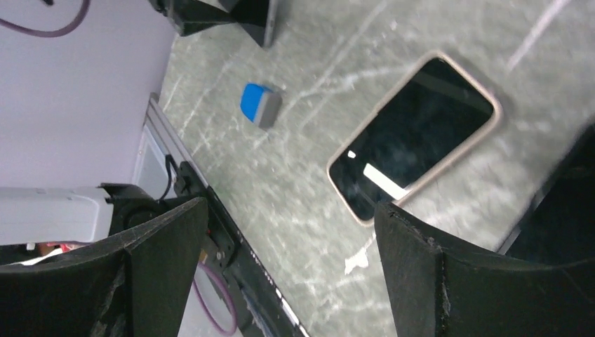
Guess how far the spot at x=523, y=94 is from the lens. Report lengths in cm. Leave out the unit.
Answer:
20.6
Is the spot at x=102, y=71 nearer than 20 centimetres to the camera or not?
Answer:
Nope
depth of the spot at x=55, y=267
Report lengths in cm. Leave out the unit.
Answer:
6.4
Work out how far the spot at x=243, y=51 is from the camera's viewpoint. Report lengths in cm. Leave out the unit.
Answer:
41.4
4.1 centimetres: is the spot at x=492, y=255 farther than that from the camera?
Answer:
Yep
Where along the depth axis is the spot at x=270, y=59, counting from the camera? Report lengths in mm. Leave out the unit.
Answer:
378
